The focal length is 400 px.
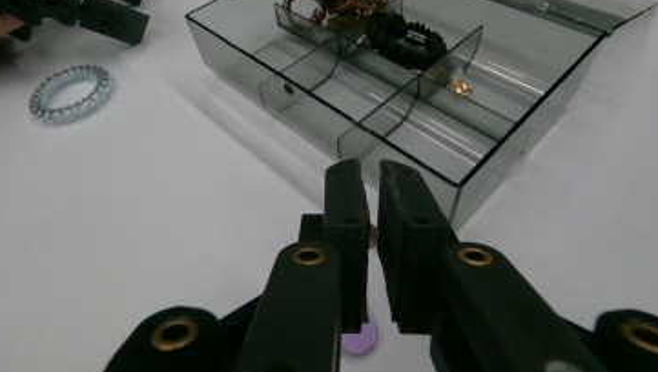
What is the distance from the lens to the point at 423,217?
0.08 m

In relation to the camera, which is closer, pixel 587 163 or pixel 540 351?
pixel 540 351

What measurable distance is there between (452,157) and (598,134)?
0.08m

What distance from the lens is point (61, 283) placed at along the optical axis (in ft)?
0.59

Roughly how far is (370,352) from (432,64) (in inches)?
5.66

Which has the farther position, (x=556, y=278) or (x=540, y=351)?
(x=556, y=278)

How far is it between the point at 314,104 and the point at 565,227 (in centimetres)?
12.3

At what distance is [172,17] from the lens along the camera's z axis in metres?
0.31

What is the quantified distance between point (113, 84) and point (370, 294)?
221 mm

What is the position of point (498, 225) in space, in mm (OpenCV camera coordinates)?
(76, 18, 176)

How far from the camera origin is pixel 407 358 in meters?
0.15

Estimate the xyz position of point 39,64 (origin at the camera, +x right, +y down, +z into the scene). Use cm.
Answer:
(-21.0, -8.8, 28.8)

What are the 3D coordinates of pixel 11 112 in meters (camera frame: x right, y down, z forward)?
(-0.205, -0.048, 0.258)

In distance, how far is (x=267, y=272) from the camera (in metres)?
0.17

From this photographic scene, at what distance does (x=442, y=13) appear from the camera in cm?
24.2

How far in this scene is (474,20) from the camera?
22.8 cm

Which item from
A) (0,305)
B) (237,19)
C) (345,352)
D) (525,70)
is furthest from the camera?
(237,19)

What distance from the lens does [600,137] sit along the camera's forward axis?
200 millimetres

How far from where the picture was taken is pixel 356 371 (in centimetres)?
14.6

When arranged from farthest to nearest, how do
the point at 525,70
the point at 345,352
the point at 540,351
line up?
1. the point at 525,70
2. the point at 345,352
3. the point at 540,351

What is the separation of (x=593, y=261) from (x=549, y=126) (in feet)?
0.26

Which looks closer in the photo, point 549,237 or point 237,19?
point 549,237

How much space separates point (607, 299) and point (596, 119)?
10.4cm
